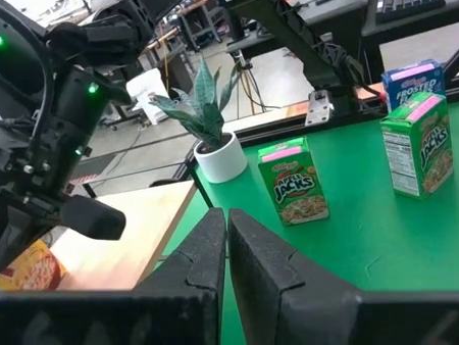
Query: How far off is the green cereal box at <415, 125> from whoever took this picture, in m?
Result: The range from the camera to the green cereal box at <415, 125> is 0.393 metres.
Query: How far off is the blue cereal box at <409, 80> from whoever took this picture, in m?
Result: The range from the camera to the blue cereal box at <409, 80> is 0.496 metres.
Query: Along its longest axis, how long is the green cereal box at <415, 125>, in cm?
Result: The estimated length of the green cereal box at <415, 125> is 13.5 centimetres.
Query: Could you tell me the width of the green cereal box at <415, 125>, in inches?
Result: The estimated width of the green cereal box at <415, 125> is 3.3 inches.
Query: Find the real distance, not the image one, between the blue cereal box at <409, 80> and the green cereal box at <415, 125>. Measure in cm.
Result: Taking depth into account, the blue cereal box at <409, 80> and the green cereal box at <415, 125> are 14.3 centimetres apart.
